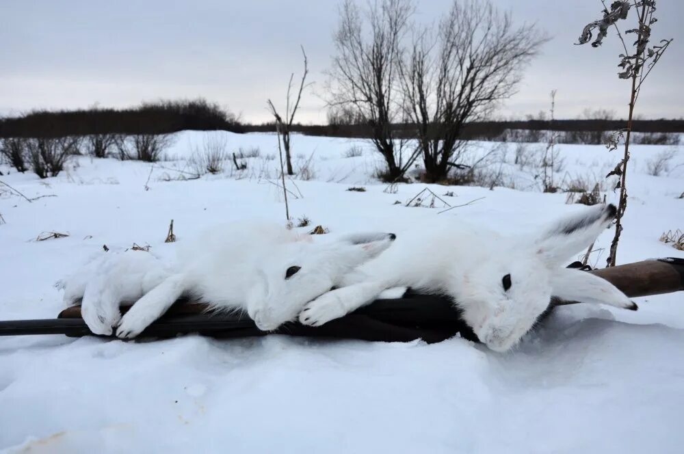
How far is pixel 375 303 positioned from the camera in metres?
1.91

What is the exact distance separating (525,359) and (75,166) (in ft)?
59.6

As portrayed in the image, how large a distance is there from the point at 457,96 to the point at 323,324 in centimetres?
1131

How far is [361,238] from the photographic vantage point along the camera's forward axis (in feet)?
6.89

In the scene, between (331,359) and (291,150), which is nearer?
(331,359)

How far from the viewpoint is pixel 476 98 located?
11531 mm

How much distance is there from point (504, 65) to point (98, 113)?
26.1 m

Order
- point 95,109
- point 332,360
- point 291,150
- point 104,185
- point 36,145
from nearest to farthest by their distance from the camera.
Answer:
point 332,360, point 104,185, point 36,145, point 291,150, point 95,109

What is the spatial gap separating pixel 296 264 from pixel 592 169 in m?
15.1

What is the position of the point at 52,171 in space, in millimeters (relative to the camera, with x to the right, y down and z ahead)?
(-10337, -1965, 13422)

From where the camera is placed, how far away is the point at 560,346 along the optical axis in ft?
6.15

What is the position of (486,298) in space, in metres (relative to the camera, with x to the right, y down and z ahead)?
(0.67, 0.33, 1.73)

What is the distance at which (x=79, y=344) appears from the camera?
71.0 inches

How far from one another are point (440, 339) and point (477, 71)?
36.5 feet

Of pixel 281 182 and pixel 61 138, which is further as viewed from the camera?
pixel 61 138

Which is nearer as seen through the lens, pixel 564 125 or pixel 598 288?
pixel 598 288

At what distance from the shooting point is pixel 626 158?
280 centimetres

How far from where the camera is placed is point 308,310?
5.79 feet

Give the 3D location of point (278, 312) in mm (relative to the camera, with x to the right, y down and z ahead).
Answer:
(-290, 394, 1726)

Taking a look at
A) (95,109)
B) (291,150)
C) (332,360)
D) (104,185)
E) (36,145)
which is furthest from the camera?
(95,109)

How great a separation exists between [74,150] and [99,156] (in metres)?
1.07

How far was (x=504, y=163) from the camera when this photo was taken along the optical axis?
16.5 metres
